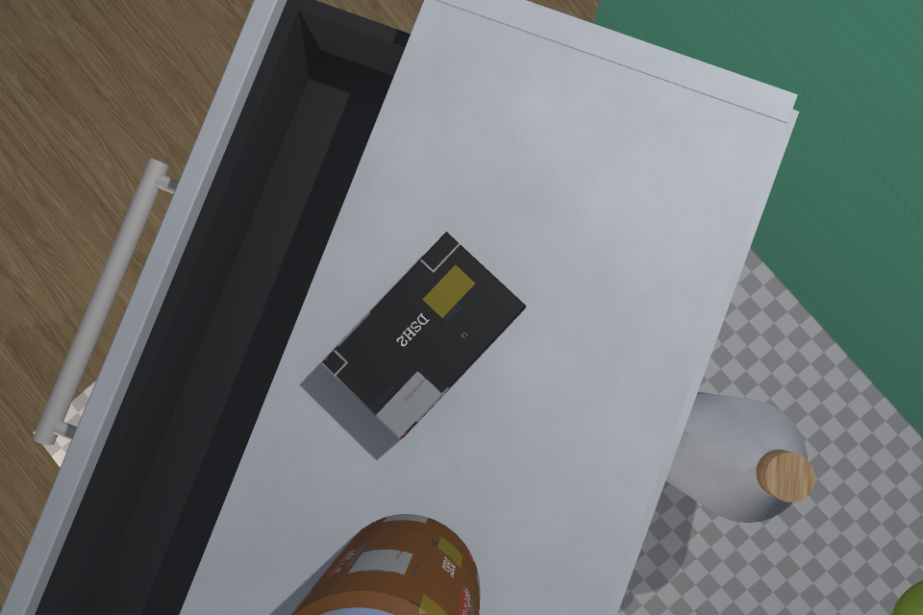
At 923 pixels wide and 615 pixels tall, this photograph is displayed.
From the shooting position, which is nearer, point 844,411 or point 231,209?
point 231,209

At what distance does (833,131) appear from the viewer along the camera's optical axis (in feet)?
2.425

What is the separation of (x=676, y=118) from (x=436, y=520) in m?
0.224

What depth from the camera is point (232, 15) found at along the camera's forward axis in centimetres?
172.2

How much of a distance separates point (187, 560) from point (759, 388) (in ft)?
1.890

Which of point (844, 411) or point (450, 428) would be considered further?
point (844, 411)

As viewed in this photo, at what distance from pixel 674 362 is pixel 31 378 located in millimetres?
1729

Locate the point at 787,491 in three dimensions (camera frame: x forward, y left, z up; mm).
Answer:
(442, -199, -112)

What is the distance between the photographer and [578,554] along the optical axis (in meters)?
0.336

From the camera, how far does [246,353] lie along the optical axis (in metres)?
0.429

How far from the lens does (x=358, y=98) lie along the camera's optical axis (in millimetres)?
439

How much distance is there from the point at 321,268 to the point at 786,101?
238 mm

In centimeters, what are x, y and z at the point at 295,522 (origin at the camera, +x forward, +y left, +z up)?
(34.3, 7.8, -10.2)

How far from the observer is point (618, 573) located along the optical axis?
335mm

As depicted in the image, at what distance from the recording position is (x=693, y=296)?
343mm

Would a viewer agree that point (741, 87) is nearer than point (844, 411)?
Yes

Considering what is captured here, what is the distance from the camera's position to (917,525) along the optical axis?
73.4 centimetres
